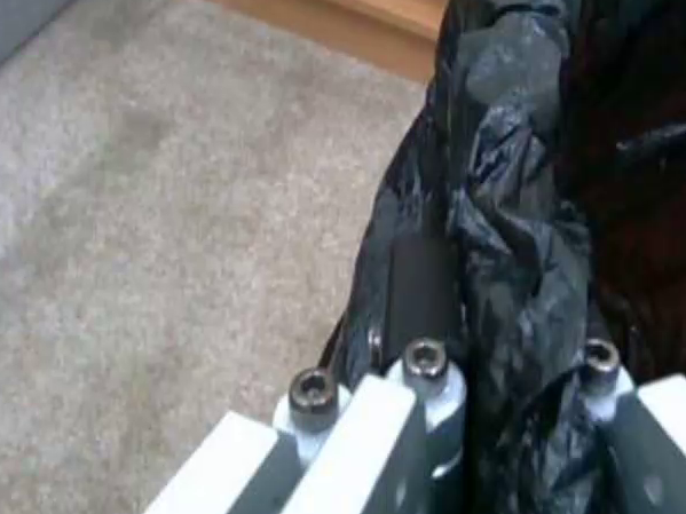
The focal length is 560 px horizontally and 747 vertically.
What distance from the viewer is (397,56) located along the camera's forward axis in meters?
0.72

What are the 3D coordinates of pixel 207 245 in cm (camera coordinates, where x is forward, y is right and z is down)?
(53.1, -11.9, -0.9)

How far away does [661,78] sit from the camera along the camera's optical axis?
172 mm

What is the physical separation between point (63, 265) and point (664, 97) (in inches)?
18.43

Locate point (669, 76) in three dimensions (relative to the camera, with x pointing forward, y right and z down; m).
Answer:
(0.171, 0.108, -0.045)

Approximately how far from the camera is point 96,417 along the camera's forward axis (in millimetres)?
428

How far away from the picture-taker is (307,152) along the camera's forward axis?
62.1 centimetres

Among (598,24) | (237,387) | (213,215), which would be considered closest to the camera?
(598,24)

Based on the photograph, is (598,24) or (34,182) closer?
(598,24)

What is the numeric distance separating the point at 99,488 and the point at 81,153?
27.1cm

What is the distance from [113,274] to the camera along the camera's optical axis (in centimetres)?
50.0

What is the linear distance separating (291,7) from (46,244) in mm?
370

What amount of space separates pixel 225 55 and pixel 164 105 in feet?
0.34

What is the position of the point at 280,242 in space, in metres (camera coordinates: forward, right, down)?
(0.543, -0.057, -0.011)

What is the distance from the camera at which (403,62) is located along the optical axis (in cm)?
71.6

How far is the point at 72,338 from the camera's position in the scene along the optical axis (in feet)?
1.51

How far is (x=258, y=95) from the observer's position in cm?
66.4

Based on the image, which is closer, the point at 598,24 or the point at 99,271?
the point at 598,24

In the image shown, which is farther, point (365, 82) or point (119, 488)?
point (365, 82)

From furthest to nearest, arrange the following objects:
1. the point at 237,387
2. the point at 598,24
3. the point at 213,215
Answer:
the point at 213,215 → the point at 237,387 → the point at 598,24

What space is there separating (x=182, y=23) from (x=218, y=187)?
23.6 centimetres

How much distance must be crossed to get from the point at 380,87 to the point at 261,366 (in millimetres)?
351

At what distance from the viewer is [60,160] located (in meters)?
0.57
